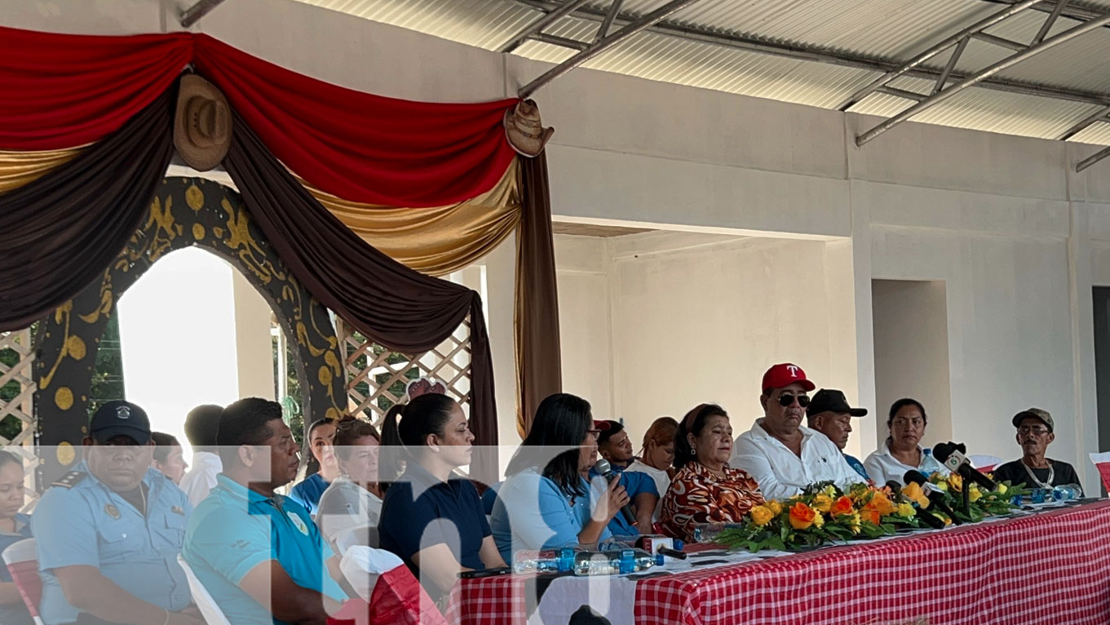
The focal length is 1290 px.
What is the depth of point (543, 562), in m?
3.084
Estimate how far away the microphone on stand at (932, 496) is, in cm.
394.1
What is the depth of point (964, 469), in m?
4.344
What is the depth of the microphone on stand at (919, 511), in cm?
379.7
